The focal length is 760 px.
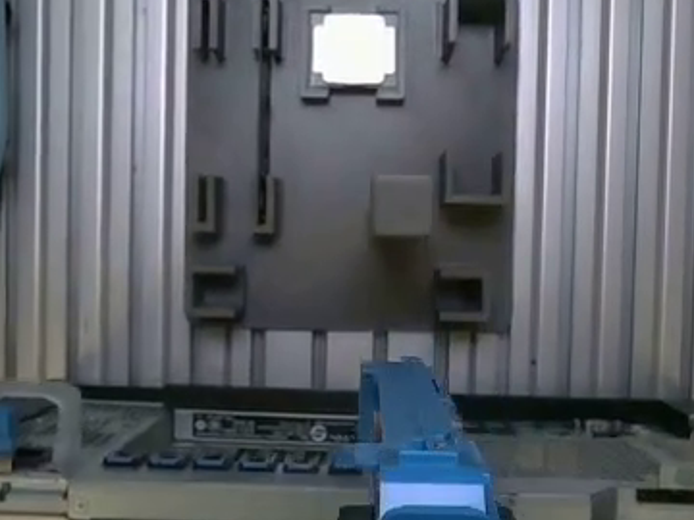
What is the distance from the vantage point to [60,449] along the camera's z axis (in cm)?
34.3

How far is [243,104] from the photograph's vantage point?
1.568 ft

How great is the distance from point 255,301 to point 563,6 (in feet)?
0.886

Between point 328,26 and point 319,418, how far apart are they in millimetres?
239

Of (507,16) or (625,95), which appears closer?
(507,16)

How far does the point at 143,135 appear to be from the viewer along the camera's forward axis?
1.606 feet

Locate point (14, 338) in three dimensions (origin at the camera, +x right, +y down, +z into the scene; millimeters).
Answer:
(-212, 50, 488)

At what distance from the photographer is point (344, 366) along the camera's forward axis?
485 mm

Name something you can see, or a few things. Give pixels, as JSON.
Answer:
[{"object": "blue bracket", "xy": [417, 461]}]

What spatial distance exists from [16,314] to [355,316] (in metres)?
0.217

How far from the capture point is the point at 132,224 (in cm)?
48.7

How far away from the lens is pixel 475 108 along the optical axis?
47.8cm

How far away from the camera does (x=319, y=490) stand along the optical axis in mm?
315

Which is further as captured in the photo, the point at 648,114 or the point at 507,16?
the point at 648,114

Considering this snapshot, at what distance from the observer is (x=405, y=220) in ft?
1.113

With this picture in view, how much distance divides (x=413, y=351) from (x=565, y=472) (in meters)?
0.152

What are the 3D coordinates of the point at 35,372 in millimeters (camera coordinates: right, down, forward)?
(-198, 72, 485)

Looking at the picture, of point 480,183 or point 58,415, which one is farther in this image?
point 480,183
